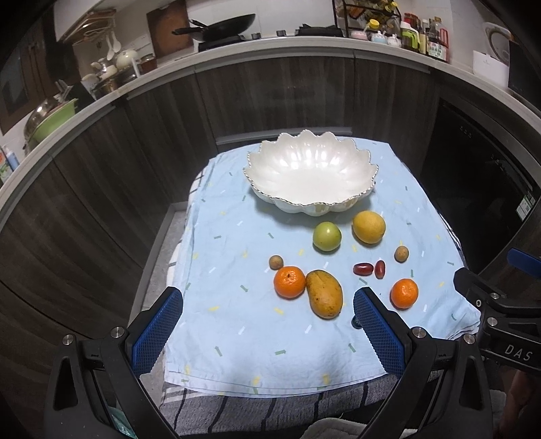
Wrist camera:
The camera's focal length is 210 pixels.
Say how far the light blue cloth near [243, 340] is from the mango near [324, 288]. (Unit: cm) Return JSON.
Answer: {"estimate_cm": 13.6}
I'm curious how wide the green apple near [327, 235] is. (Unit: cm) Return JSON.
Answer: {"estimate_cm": 4.7}
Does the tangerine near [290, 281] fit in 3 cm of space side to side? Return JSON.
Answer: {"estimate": false}
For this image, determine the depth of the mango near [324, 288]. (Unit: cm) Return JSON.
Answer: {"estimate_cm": 27.1}
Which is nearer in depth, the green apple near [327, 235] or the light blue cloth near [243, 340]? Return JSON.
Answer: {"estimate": "light blue cloth"}
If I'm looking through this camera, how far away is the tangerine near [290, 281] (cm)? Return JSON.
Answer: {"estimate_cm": 28.6}
